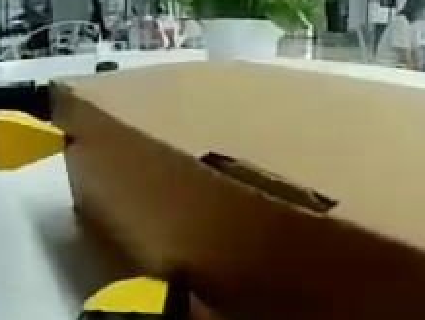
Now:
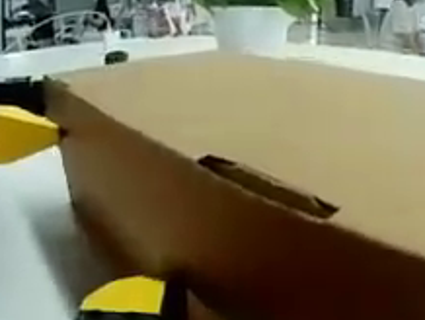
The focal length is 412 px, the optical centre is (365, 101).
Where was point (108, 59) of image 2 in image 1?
[99, 69]
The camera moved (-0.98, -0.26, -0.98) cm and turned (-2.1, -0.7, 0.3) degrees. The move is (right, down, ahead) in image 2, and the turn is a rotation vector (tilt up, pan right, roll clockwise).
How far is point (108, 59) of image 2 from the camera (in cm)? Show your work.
Same point in image 1: (99, 69)
Lens distortion: too large to triangulate
Depth ≈ 82.7 cm
